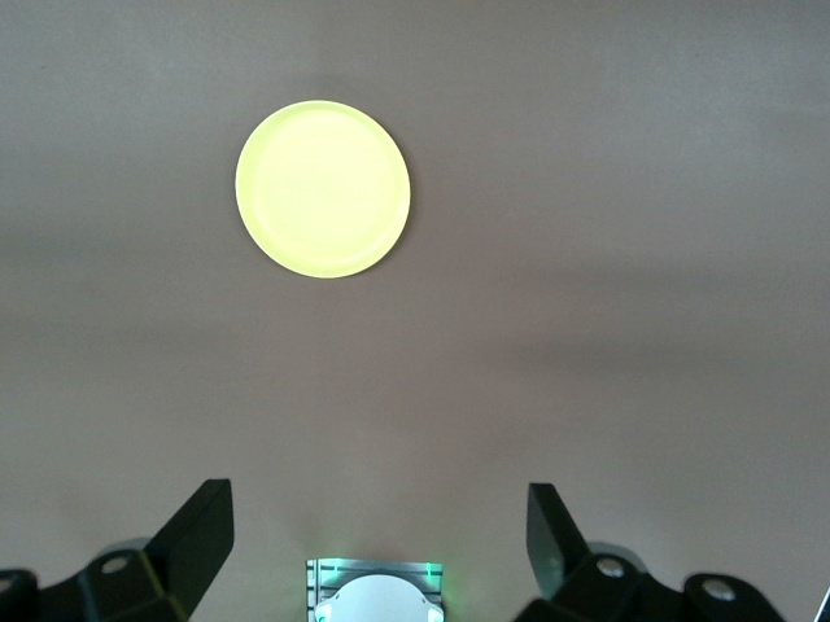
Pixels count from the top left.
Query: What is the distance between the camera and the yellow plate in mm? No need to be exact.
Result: 548 millimeters
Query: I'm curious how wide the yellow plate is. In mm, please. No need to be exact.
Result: 185 millimeters
